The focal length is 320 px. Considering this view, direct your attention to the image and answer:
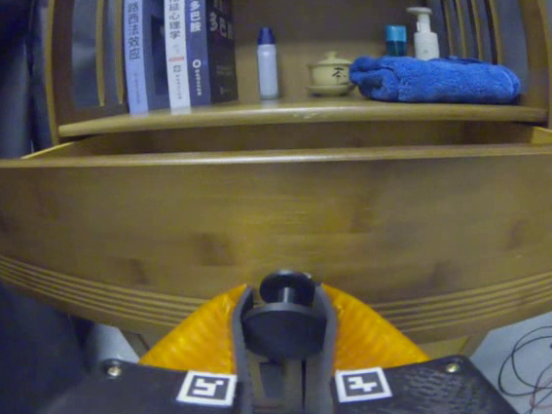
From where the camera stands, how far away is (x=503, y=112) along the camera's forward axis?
0.811ft

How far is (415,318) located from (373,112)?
0.661ft

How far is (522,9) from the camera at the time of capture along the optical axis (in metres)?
0.19

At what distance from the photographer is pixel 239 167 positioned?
0.13 metres

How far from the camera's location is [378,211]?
0.449ft

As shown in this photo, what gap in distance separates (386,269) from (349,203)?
0.153ft

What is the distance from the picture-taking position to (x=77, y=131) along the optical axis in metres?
0.30

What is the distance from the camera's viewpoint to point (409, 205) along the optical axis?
0.14m

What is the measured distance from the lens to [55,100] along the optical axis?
274 mm

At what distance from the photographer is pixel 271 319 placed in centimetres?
12.0

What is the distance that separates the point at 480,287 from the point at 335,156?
0.13 meters

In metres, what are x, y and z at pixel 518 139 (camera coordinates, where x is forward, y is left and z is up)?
(0.256, -0.253, 0.071)

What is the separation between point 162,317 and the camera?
6.82 inches

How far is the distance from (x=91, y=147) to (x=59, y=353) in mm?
582

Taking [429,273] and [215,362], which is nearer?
[215,362]

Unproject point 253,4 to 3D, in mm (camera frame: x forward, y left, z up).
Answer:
(497, 47, 444)

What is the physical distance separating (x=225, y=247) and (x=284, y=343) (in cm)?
5.8

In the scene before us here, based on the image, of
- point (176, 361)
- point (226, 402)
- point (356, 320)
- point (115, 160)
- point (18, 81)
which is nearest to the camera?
point (226, 402)

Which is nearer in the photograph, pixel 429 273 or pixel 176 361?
pixel 176 361

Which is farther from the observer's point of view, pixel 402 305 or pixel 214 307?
pixel 402 305

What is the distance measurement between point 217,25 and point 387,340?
1.736ft

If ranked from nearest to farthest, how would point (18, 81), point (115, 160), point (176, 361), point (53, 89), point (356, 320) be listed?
point (176, 361)
point (356, 320)
point (115, 160)
point (53, 89)
point (18, 81)

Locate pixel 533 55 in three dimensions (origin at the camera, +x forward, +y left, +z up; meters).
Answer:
(0.210, -0.269, 0.168)
